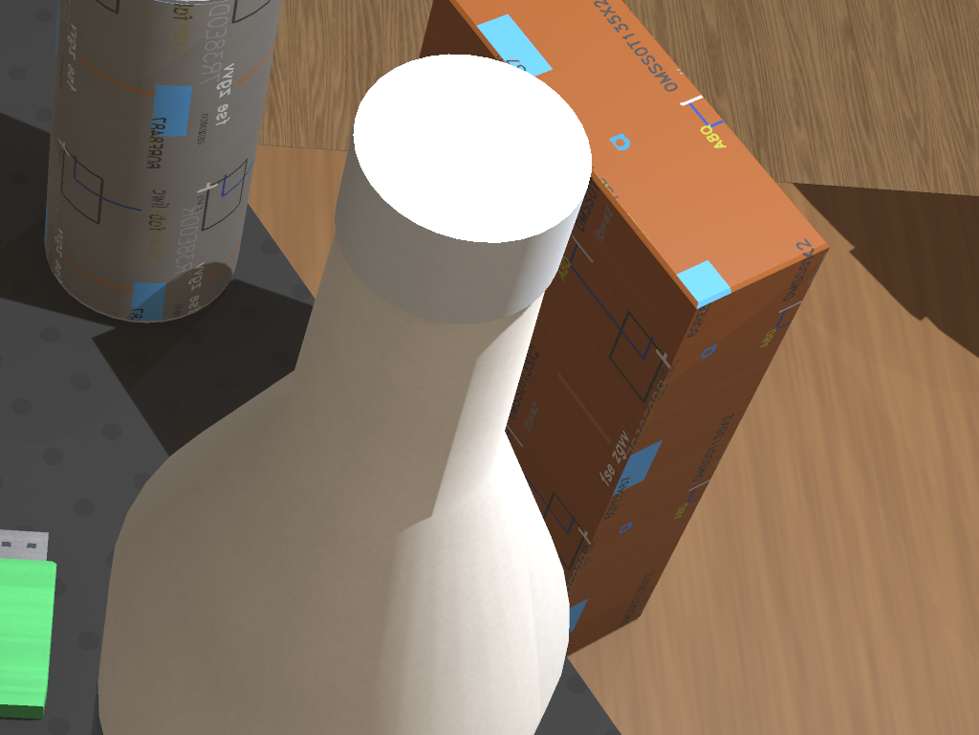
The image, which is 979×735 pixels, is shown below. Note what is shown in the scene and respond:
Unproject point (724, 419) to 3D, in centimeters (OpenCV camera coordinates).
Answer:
(5.3, 1.2, 51.9)

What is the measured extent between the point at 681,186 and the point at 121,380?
7.90 inches

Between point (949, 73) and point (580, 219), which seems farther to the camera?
point (949, 73)

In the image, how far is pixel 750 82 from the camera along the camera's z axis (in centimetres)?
171.5

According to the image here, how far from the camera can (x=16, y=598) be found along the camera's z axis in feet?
1.85

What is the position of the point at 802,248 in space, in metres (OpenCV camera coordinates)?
(0.064, -0.024, 0.470)

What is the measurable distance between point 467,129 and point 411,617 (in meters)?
0.09

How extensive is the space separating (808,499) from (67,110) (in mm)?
227

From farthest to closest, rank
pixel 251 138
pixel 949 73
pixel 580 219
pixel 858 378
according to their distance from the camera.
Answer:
pixel 949 73
pixel 858 378
pixel 251 138
pixel 580 219

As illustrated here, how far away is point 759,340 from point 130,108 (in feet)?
0.54

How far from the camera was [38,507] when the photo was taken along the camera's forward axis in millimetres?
587

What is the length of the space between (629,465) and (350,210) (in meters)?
0.23

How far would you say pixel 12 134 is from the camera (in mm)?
653

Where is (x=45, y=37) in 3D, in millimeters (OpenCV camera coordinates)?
(-131, -97, 676)

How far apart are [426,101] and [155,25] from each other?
0.828 feet

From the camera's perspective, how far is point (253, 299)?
0.64 metres

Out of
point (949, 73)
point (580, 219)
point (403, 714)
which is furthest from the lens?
point (949, 73)

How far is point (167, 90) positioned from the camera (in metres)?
0.54

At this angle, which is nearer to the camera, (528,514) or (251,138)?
(528,514)

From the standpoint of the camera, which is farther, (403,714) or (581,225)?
(581,225)

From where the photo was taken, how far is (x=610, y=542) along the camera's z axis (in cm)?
54.0

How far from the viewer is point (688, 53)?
172.0 cm

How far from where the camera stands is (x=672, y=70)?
1.612 ft
